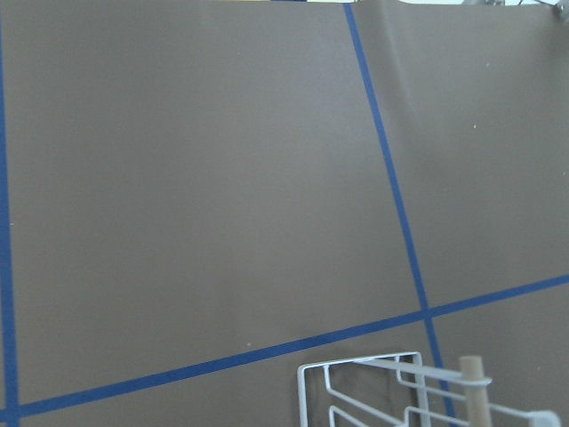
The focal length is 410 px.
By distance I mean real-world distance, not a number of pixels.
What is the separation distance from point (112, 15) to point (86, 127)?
13.5 cm

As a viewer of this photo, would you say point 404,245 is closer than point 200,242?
No

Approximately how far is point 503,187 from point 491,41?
220 mm

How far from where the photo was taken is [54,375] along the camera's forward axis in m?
0.358

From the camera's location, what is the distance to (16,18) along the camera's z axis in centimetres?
42.2

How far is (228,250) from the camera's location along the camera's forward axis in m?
0.422

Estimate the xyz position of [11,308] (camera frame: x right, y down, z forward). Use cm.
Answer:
(-24.1, 8.2, 36.2)

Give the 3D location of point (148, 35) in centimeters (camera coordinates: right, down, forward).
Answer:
(-15.0, -19.9, 45.5)

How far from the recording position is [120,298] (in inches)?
15.21

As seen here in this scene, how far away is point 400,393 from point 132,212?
1.089 feet

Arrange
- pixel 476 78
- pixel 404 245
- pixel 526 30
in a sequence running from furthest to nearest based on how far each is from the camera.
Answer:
pixel 526 30 → pixel 476 78 → pixel 404 245

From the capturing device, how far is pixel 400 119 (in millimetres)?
516

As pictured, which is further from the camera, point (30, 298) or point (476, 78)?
point (476, 78)

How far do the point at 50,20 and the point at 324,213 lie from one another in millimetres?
355

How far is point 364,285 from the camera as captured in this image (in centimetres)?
45.2

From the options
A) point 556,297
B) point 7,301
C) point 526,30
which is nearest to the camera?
point 7,301

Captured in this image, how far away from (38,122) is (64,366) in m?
0.233

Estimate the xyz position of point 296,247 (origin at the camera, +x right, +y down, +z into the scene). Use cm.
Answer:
(1.3, 3.5, 44.2)

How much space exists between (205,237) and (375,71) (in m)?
0.301

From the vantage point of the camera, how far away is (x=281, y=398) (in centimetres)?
40.1

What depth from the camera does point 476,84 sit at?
563 mm

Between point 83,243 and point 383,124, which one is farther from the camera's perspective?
point 383,124

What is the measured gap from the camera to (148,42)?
1.486 ft
